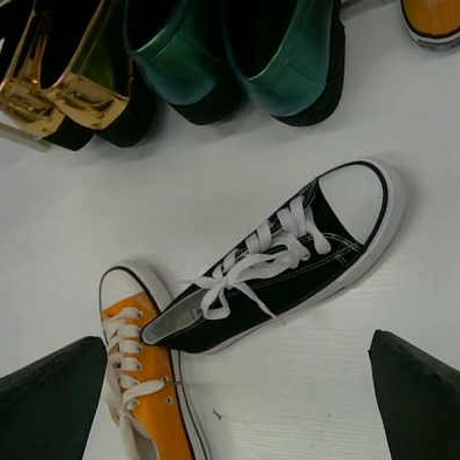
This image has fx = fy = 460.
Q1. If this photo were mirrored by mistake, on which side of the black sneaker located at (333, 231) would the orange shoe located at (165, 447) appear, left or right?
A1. Right

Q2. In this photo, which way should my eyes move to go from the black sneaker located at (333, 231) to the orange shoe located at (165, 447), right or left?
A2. Left

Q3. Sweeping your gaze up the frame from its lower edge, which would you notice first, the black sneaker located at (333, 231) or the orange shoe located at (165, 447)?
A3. The orange shoe

